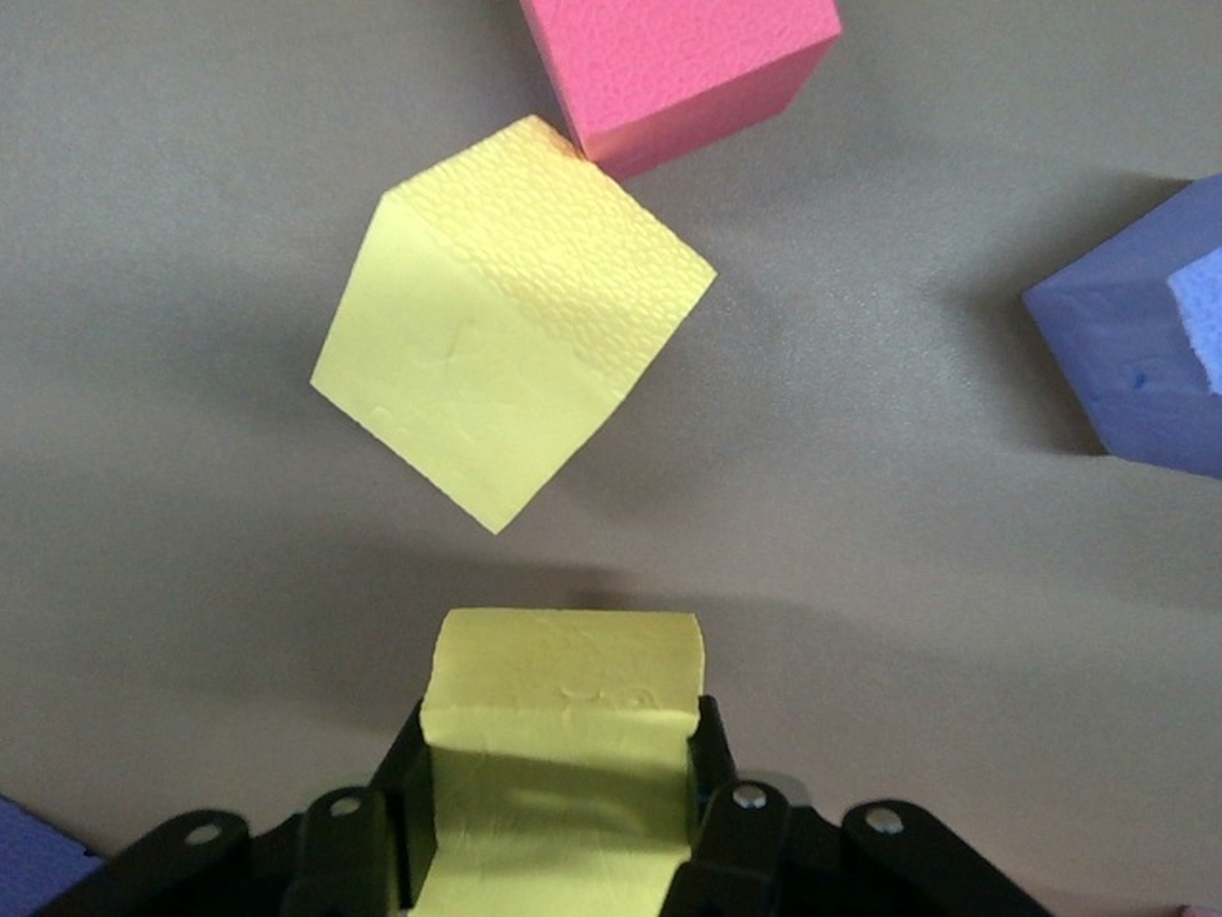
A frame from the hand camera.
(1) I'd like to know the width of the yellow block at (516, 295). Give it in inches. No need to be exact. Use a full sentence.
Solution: The physical width of the yellow block at (516, 295) comes out to 2 inches.
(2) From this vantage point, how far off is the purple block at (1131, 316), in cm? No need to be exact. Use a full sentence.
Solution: In this image, the depth of the purple block at (1131, 316) is roughly 18 centimetres.
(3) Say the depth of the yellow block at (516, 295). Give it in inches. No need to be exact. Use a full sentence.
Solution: The camera is separated from the yellow block at (516, 295) by 6 inches.
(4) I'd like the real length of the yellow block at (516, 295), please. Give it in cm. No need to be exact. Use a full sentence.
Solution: The estimated length of the yellow block at (516, 295) is 8 centimetres.
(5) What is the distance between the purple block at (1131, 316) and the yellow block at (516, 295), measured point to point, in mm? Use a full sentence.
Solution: The Euclidean distance from the purple block at (1131, 316) to the yellow block at (516, 295) measures 148 millimetres.
